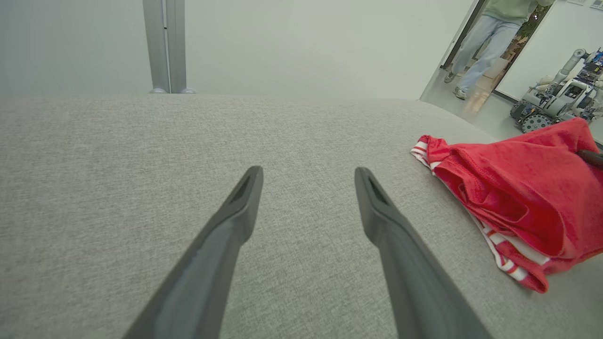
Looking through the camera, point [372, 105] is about 0.427 m away.
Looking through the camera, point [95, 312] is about 0.098 m away.
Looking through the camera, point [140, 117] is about 0.221 m away.
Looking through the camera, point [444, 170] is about 0.239 m away.
